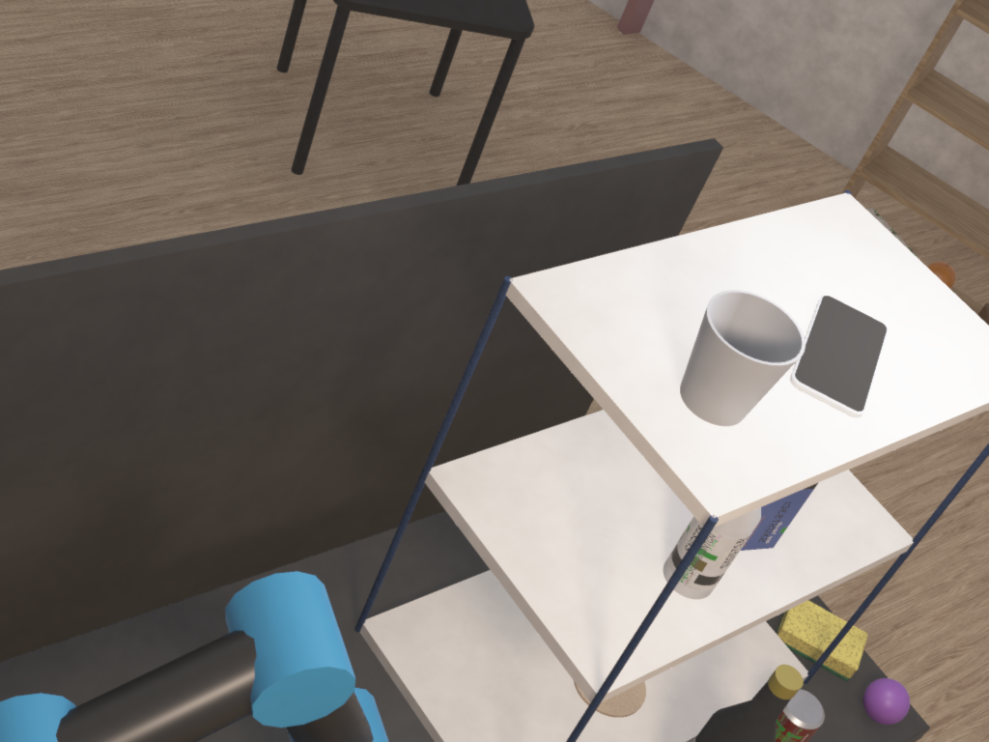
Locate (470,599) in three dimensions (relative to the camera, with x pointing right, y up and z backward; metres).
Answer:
(-0.028, -0.273, -1.837)

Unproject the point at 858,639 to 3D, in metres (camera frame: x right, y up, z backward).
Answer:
(0.467, -0.344, -1.973)

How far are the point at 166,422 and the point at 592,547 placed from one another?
51.9 cm

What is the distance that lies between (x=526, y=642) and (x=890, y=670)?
51.20 inches

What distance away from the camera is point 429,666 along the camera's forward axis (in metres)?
1.750

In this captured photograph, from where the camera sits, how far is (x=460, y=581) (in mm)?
1873

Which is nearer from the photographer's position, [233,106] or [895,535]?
[895,535]

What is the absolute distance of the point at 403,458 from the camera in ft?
6.999

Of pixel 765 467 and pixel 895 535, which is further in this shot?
pixel 895 535

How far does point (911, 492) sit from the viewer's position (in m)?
3.270

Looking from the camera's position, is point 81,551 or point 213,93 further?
point 213,93

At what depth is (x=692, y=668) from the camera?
1.870m

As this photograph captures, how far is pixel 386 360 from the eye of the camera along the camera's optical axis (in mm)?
1925

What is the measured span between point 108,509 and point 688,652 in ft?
2.354

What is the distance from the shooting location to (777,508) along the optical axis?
1604mm

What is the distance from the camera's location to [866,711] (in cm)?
191.1

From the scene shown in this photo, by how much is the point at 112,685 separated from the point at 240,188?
1810 millimetres
